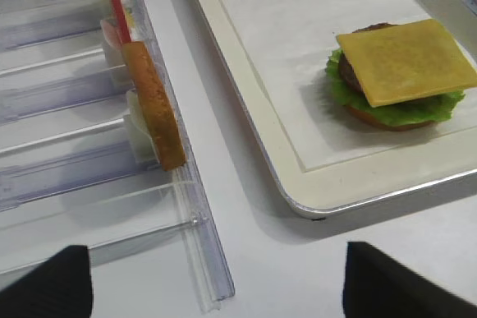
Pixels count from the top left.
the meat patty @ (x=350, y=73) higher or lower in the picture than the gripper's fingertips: higher
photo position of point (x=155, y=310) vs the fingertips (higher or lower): lower
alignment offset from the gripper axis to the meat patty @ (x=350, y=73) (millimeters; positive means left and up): -116, 28
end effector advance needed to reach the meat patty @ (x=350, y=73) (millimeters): 249
